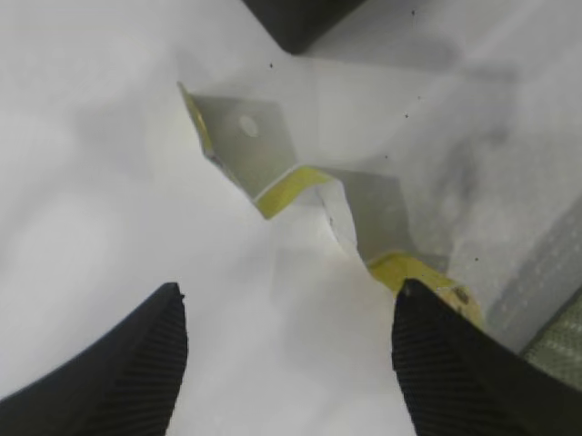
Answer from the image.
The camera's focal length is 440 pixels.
Compared with the surface at (321, 31), is the surface at (493, 169) farther from the camera?
=> Yes.
What's the range from the camera to the surface at (201, 260)?
=> 15.9 centimeters.
Out of the surface at (11, 44) and the surface at (518, 295), which one is the farther away?
=> The surface at (518, 295).
What distance separates the surface at (170, 202) from the camera?
=> 15.4 centimeters.
Work out how far the surface at (148, 260) is from the camera's viewpoint.
=> 15.6 centimeters.
